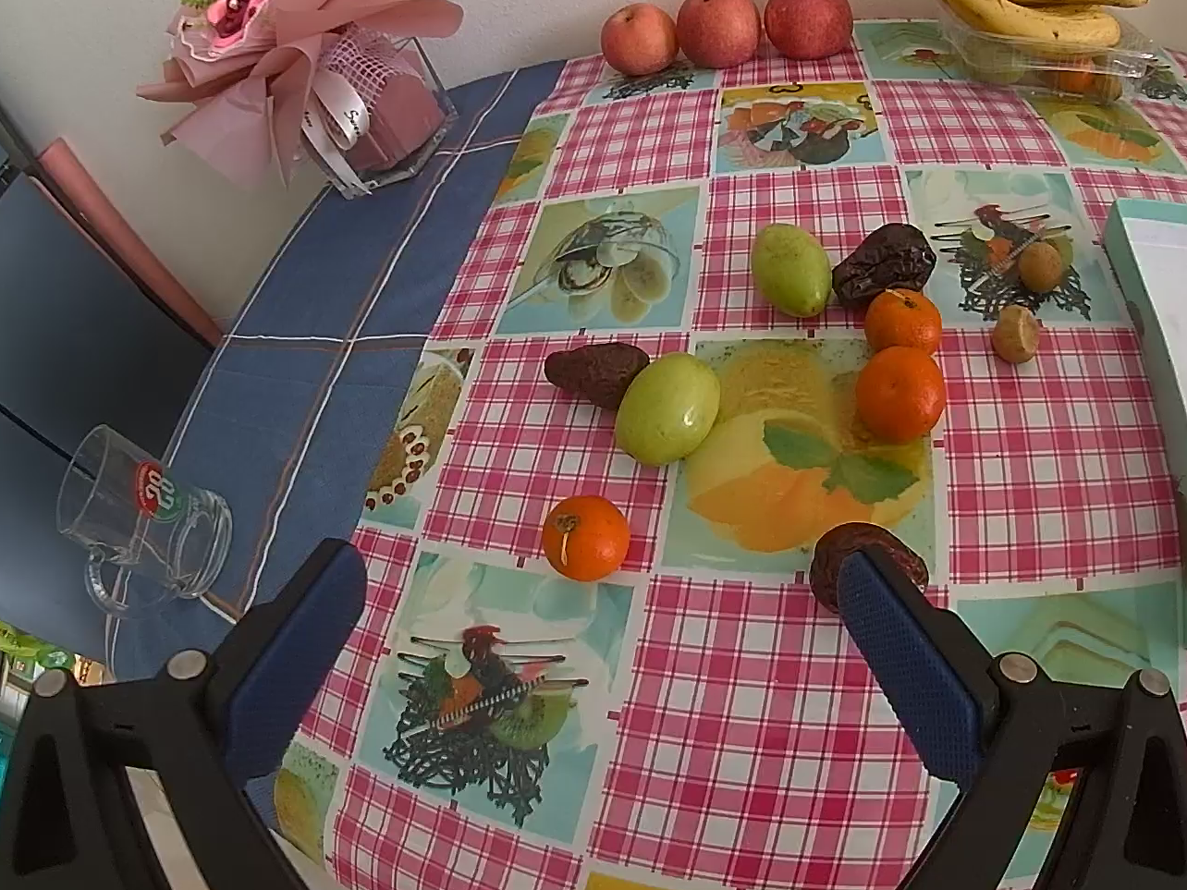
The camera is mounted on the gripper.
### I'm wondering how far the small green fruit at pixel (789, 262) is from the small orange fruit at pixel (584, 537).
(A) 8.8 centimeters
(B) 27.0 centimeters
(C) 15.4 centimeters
C

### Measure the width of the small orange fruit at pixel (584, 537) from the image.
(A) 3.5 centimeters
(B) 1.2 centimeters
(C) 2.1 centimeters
A

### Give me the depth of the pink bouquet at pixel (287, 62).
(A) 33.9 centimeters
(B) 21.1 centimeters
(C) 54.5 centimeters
A

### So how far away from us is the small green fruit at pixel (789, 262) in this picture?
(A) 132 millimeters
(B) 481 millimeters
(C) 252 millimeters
C

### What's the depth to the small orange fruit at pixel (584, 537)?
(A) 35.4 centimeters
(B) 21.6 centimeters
B

